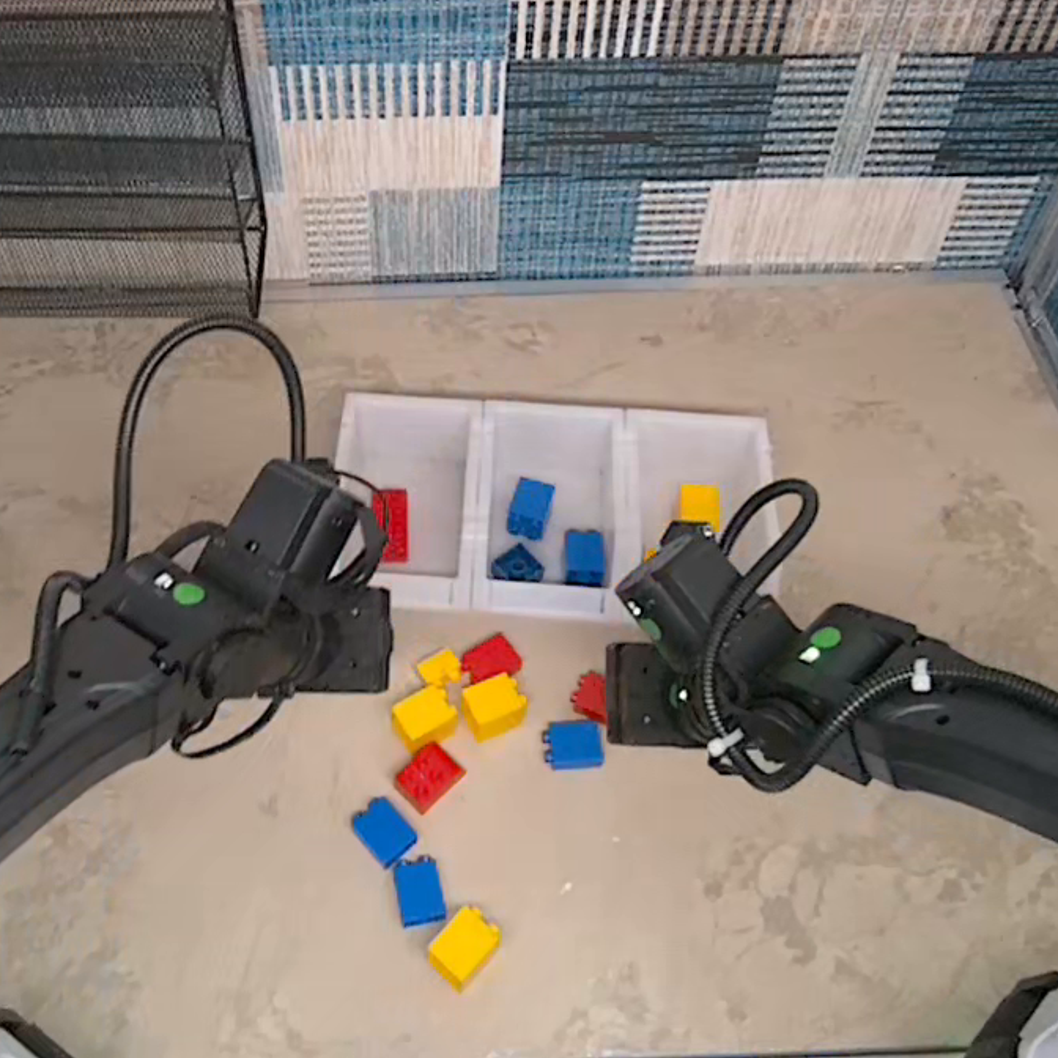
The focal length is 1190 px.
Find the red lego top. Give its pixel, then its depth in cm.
(495, 657), 95.2 cm
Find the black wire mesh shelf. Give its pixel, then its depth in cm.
(2, 139), 111.3 cm
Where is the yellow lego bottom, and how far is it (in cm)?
(466, 943), 81.0 cm
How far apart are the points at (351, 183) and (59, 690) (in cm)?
73.4
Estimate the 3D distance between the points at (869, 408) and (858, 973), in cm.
51.1
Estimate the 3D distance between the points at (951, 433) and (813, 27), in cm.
39.2
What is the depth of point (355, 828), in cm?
87.5
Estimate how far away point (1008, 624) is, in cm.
99.1
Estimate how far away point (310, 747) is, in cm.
92.0
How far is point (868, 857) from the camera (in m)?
0.868
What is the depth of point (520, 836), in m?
0.880
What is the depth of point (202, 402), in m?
1.147
